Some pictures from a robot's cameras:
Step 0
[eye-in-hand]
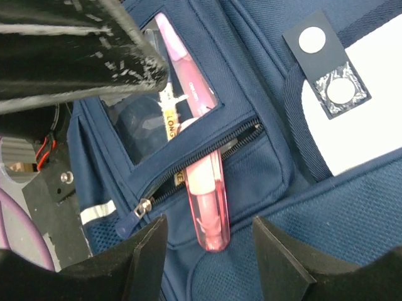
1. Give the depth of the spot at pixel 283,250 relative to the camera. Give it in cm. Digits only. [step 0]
8.7
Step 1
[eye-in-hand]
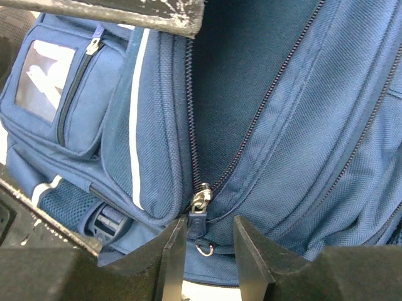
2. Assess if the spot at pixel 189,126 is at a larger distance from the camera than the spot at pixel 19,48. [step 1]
No.
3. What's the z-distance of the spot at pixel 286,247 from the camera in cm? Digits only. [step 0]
9.0
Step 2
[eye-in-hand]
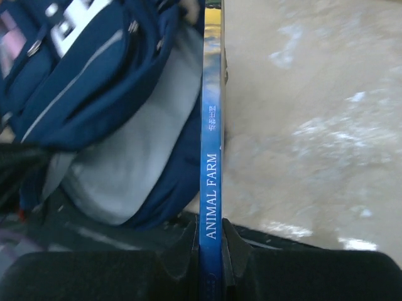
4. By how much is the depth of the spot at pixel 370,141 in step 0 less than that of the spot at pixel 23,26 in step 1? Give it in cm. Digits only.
29.3
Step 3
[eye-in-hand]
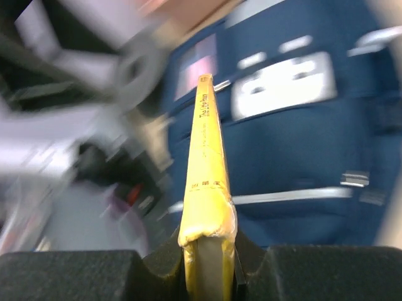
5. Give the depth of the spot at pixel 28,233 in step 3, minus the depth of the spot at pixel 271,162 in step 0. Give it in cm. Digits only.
65.4
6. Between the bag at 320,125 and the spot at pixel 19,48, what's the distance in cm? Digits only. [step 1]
48.0
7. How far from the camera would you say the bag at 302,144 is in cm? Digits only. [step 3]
29.6
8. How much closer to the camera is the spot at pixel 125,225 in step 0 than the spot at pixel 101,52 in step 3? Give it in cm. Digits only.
7.6
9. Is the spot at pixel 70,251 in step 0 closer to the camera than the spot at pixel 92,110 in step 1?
No.
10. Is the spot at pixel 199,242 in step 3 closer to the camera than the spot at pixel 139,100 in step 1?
Yes.
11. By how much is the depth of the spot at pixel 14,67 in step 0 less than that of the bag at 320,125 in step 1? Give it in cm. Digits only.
5.3
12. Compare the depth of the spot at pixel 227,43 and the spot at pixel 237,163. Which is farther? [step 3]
spot at pixel 227,43
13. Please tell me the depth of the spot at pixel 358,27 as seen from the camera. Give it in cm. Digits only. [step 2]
33.7
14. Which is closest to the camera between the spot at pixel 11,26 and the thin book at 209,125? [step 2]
thin book at 209,125
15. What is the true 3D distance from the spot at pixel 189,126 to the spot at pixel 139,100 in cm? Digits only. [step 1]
2.5
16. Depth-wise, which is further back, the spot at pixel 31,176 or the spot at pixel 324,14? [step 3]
spot at pixel 31,176
